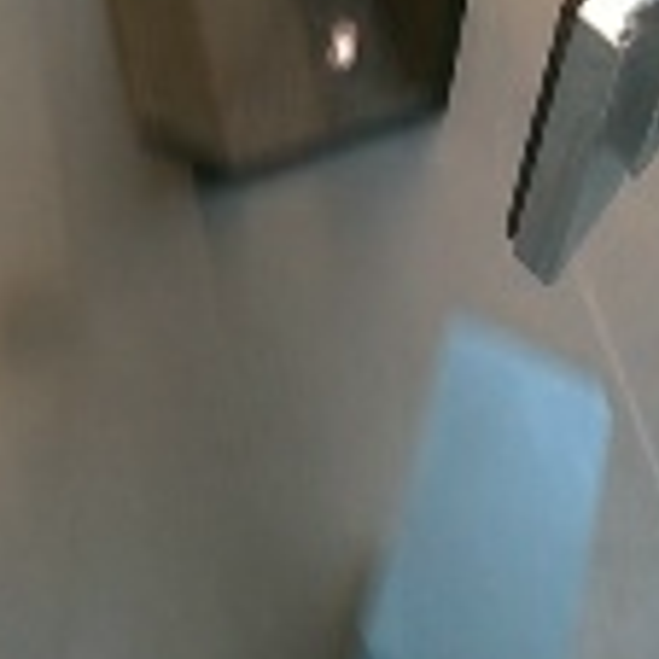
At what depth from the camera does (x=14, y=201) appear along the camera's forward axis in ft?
0.978

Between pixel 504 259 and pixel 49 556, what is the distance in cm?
15.4

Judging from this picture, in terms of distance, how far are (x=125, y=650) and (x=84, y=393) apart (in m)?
0.058

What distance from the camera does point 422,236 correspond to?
0.299 m

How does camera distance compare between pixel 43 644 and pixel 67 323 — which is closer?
pixel 43 644

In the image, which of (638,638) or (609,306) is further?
(609,306)

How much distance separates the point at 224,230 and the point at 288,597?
9.0 centimetres

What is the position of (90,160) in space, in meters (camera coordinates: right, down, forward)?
(-0.081, -0.043, 0.304)

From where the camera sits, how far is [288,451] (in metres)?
0.274

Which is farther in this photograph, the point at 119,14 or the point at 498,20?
the point at 498,20

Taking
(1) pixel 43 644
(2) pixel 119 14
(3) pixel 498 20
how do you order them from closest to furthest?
(1) pixel 43 644 → (2) pixel 119 14 → (3) pixel 498 20

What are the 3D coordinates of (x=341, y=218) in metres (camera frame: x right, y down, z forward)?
(0.004, -0.028, 0.300)

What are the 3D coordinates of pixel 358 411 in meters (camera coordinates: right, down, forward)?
(0.009, 0.018, 0.279)

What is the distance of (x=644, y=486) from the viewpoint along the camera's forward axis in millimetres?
274

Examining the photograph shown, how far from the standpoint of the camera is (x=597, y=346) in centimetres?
28.8

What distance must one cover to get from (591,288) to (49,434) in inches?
6.75

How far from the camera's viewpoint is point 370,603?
0.858ft

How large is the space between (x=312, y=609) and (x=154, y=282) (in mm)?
90

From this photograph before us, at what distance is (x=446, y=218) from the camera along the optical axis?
0.988 feet

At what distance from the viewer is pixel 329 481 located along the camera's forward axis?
27.2 centimetres

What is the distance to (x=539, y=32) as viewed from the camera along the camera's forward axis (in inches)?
12.88

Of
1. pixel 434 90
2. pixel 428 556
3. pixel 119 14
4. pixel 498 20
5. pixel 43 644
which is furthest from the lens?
pixel 498 20
